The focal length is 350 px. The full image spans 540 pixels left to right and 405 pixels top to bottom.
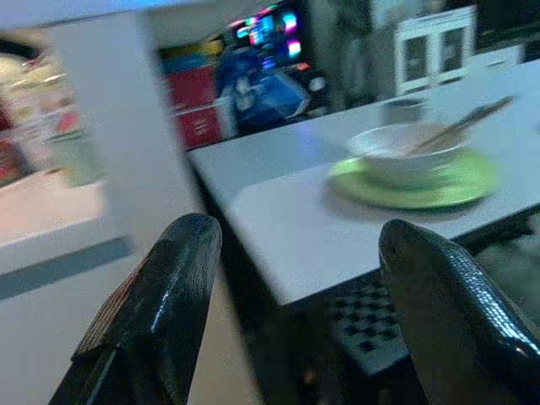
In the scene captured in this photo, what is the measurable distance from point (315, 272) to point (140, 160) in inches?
9.27

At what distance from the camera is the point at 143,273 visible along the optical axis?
0.07 m

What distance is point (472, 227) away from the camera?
1.268 ft

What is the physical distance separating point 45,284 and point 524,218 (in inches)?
22.93

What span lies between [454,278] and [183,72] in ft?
3.17

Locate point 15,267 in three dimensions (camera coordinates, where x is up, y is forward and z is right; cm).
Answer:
(-7.7, 40.1, -30.1)

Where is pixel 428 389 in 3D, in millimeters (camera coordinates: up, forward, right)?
(-42, 77, 35)

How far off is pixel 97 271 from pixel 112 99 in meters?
0.22

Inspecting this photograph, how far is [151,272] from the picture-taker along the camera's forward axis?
0.07 metres

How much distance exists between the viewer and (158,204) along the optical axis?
42.5cm

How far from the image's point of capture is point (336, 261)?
0.38 m

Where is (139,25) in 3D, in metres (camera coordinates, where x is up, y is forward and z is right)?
(0.181, 0.352, -0.137)

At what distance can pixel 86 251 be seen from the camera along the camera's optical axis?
423mm

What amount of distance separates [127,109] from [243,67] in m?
0.75

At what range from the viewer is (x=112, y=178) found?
15.63 inches

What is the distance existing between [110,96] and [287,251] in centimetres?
25.9

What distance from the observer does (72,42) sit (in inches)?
13.20

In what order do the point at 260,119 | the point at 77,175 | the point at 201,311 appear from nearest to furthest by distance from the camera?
the point at 201,311 → the point at 77,175 → the point at 260,119

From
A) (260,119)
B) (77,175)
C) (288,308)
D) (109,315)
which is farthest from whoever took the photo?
(260,119)

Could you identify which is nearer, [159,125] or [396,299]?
[396,299]

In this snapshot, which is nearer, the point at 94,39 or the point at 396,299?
the point at 396,299

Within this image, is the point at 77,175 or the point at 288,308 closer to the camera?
the point at 288,308

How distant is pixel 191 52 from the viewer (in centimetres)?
99.2
